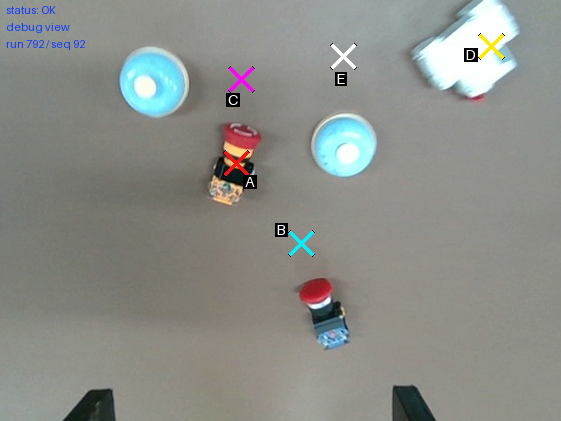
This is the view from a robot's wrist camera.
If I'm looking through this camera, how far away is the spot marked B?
531 millimeters
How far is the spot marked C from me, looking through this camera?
470 millimeters
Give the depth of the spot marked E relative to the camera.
461 millimeters
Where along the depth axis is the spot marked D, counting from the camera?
423 millimeters
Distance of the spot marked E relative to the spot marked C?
101 millimeters
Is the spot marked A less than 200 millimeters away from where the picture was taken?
No
